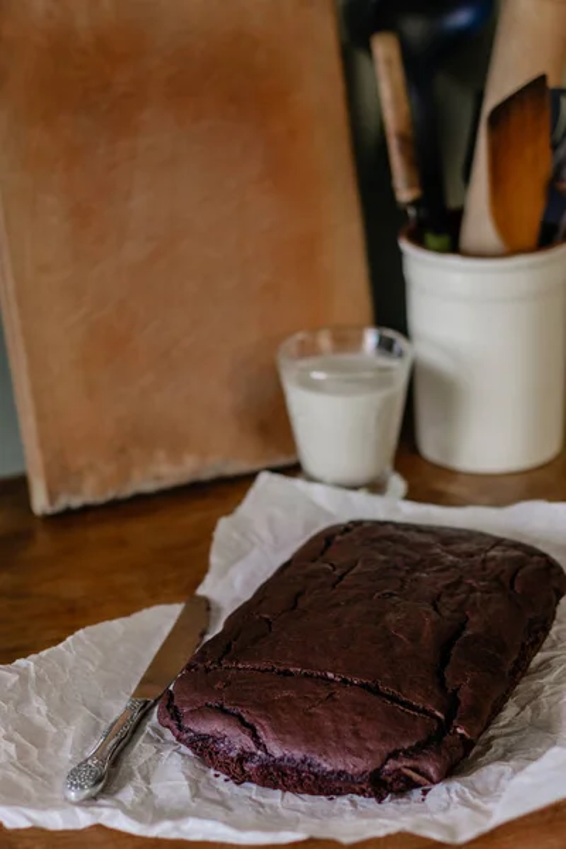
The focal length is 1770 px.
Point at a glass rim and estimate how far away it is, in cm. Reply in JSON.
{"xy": [345, 330], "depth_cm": 124.7}
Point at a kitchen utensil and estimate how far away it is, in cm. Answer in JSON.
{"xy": [140, 701], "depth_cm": 99.4}
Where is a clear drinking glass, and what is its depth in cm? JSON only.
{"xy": [345, 401], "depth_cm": 117.1}
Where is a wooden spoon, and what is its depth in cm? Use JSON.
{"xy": [520, 164], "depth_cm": 115.7}
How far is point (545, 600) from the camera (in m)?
1.033
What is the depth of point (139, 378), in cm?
121.1
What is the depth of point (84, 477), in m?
1.213
